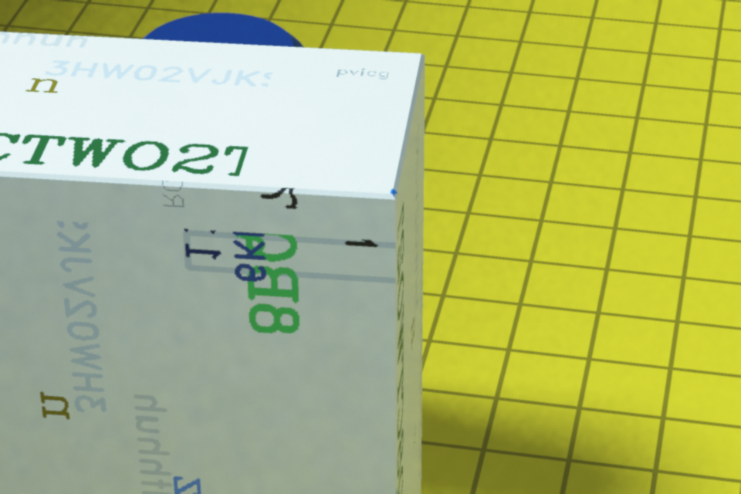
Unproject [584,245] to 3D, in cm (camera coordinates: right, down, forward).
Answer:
(7.8, 0.0, 78.4)

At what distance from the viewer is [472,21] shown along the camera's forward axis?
0.929 meters

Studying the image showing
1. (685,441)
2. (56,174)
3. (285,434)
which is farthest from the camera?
(685,441)

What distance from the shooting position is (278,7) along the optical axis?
94.1 cm

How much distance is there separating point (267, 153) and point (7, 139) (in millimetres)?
54

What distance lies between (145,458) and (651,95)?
17.56 inches

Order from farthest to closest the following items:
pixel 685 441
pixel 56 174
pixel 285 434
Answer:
1. pixel 685 441
2. pixel 285 434
3. pixel 56 174

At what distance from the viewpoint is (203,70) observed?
472mm

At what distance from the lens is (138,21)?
931mm

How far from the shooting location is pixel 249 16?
2.120ft

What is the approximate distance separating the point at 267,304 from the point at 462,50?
47.4 centimetres

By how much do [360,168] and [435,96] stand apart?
17.37 inches

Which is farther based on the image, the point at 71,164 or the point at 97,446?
the point at 97,446

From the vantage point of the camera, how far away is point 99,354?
460 mm

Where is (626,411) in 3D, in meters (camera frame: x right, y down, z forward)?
(0.083, 0.053, 0.703)

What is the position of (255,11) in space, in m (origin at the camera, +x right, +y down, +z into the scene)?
(-0.050, -0.102, 0.938)

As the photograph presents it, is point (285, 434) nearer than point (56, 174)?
No

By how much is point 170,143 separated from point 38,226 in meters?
0.032

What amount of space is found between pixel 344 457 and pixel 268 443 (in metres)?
0.017

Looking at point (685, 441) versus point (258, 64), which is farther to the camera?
point (685, 441)

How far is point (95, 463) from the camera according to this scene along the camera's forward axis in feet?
1.564

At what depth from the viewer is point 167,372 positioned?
460 mm

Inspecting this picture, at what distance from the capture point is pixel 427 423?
0.699 metres
